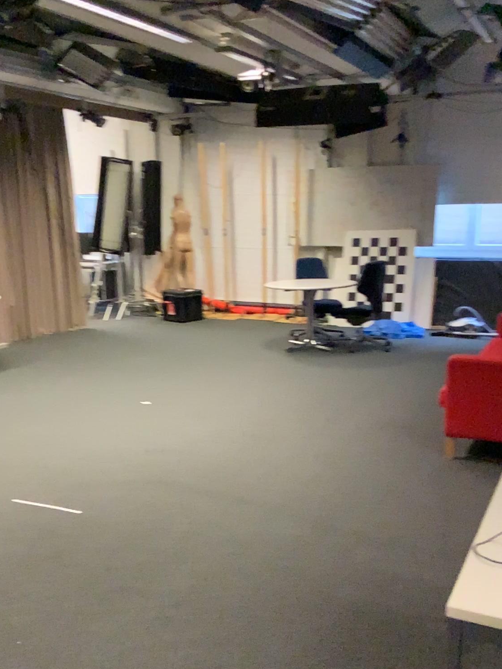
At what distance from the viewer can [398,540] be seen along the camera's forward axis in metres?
3.29

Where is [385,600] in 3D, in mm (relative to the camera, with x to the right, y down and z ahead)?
(527, 1046, 2783)

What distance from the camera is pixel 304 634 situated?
8.38 feet

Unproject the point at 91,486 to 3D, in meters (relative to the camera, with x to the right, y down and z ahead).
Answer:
(-0.89, 0.85, 3.96)

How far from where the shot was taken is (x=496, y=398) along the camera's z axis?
424cm

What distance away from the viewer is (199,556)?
314 centimetres

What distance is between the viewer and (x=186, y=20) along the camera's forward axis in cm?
490

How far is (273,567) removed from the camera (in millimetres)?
3053

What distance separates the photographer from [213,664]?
238 centimetres

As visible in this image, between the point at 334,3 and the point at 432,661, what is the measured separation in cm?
374

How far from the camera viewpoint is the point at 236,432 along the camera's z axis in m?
4.92

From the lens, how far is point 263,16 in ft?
15.3

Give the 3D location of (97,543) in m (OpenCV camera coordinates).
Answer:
(-0.71, 0.97, 3.26)
